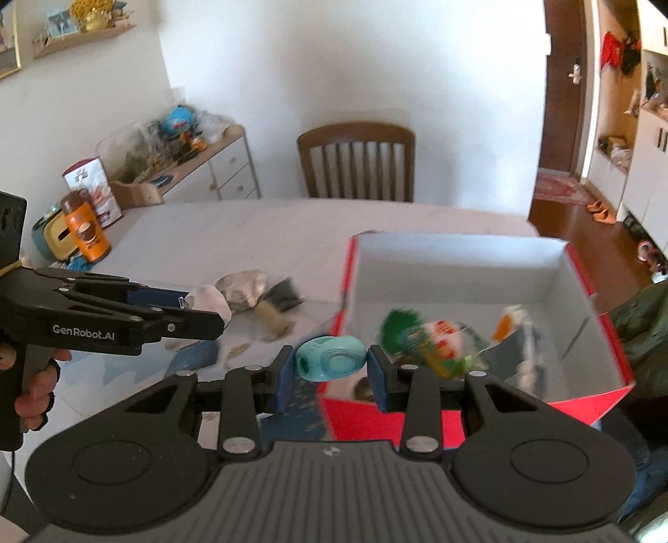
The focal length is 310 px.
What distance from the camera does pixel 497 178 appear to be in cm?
114.6

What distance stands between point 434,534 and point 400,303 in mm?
396

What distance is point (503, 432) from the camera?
2.15 inches

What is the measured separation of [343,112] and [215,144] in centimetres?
55.2

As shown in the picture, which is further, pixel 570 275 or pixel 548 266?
pixel 548 266

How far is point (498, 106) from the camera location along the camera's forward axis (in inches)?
37.26

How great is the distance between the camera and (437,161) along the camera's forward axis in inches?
46.52

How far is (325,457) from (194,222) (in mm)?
746

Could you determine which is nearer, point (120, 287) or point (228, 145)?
point (120, 287)

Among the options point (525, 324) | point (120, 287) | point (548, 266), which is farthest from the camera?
point (548, 266)

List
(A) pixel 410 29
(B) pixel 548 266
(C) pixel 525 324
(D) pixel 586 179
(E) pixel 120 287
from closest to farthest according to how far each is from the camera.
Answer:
(E) pixel 120 287 → (C) pixel 525 324 → (B) pixel 548 266 → (A) pixel 410 29 → (D) pixel 586 179

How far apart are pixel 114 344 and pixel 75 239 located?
0.729 m

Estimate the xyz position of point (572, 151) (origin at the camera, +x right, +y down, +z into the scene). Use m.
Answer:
(2.296, -1.205, 2.122)

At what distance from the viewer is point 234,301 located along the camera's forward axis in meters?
0.422

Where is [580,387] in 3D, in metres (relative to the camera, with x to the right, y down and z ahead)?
(0.274, 0.120, 0.246)

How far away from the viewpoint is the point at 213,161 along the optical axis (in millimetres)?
1084

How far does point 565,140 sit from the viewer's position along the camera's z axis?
208.2 cm

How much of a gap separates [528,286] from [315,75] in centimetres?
111.7

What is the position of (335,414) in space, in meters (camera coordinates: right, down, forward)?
(0.003, 0.105, 0.226)

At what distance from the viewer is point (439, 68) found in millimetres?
919

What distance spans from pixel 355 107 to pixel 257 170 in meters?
0.556

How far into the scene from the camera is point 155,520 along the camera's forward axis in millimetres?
32

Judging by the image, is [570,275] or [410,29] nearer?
[570,275]
